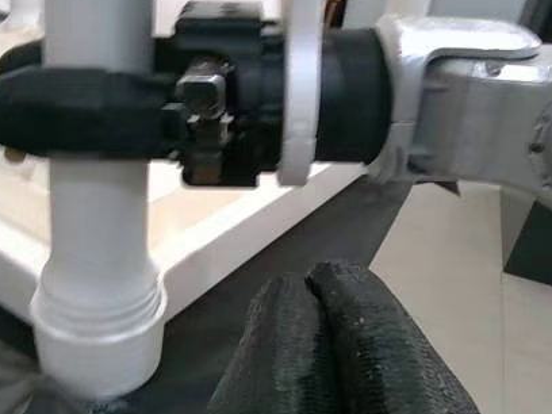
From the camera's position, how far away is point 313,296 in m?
0.085

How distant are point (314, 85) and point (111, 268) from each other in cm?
10.2

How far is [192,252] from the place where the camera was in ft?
0.906

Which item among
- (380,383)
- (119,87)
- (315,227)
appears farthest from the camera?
(315,227)

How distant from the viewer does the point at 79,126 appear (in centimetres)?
16.3

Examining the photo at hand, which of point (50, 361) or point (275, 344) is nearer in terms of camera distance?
point (275, 344)

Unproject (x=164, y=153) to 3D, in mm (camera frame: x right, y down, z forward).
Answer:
(-35, -17, 174)

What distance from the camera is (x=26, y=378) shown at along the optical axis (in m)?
0.215

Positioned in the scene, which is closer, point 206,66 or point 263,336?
point 263,336

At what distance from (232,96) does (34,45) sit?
0.241 ft

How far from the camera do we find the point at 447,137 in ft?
0.596

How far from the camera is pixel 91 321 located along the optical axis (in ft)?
0.688

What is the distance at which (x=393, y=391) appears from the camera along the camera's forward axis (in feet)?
0.201

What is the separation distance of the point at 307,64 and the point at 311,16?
14 millimetres

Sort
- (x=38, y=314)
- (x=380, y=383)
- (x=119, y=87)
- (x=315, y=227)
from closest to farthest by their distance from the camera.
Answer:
(x=380, y=383), (x=119, y=87), (x=38, y=314), (x=315, y=227)

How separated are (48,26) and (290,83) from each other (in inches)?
2.92

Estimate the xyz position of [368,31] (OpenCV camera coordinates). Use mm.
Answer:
(31, -59, 188)

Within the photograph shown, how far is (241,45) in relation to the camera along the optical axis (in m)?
0.166

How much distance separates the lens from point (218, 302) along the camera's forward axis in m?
0.286

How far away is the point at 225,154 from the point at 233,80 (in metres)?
0.023

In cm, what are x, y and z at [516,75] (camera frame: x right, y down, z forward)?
(7.3, -4.0, 17.0)

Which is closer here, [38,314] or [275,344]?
[275,344]
